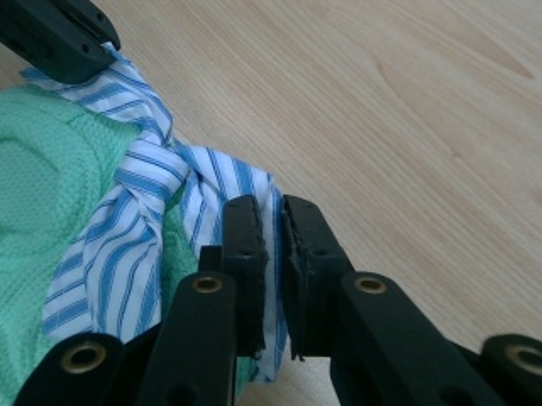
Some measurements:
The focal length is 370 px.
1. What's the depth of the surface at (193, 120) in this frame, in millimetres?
167 mm
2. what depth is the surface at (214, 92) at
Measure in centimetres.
17.4 cm
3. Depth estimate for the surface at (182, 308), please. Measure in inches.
2.4 in
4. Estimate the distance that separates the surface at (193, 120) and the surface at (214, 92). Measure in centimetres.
1.8 cm
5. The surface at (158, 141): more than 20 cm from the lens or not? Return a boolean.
False
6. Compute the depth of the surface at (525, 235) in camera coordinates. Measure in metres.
0.160 m
